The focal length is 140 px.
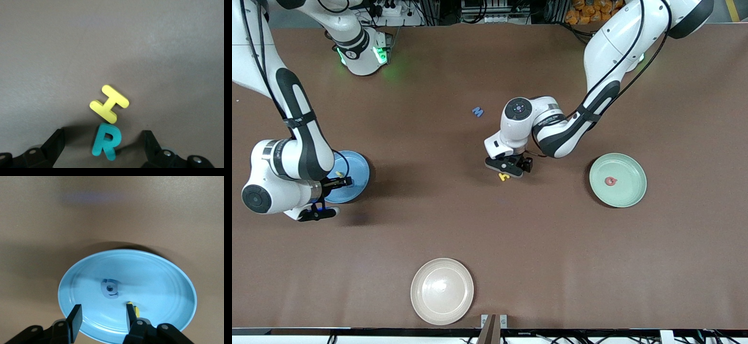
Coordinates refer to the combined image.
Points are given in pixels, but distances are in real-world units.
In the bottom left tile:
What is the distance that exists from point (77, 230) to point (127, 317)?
11.7 cm

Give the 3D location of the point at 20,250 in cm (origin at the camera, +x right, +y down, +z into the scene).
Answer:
(-13.4, -1.4, 19.4)

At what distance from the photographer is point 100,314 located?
9.32 inches

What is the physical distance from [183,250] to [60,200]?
0.157 m

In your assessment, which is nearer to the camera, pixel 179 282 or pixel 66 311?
pixel 179 282

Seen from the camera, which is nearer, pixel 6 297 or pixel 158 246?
pixel 158 246

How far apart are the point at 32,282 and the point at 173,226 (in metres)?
0.226

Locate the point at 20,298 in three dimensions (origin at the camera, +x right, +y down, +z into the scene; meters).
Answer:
(-0.169, 0.070, 0.247)

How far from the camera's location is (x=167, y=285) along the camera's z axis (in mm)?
191

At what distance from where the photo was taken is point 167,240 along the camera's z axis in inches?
6.40

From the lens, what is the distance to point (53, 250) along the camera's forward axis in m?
0.187

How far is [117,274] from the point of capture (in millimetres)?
191

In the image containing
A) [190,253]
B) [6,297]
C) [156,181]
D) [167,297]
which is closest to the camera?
[156,181]

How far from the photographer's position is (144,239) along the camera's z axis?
0.542 feet

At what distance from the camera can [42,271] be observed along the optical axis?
20.8 centimetres

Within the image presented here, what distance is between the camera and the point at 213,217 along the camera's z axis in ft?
0.473

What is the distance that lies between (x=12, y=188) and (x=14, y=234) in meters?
0.058
